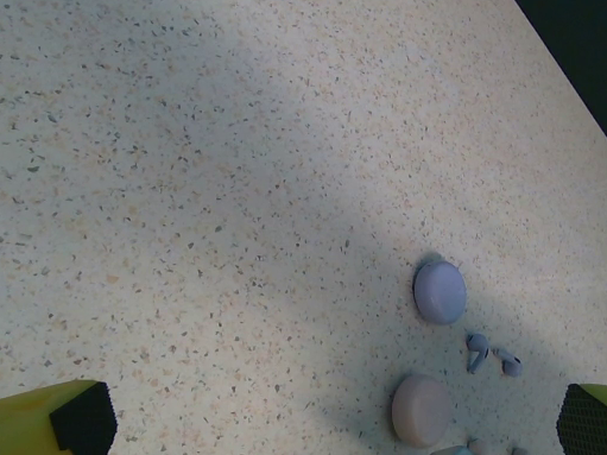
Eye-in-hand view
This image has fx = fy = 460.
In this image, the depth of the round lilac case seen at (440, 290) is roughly 13.3 inches.
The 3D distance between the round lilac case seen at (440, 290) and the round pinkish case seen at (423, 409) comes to 3.4 inches.
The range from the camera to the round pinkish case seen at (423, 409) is 12.1 inches.
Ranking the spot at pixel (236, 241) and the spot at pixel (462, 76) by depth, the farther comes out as the spot at pixel (462, 76).
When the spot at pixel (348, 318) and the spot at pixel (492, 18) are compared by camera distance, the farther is the spot at pixel (492, 18).
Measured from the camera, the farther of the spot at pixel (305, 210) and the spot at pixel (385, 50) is the spot at pixel (385, 50).
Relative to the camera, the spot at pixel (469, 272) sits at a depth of 15.6 inches.
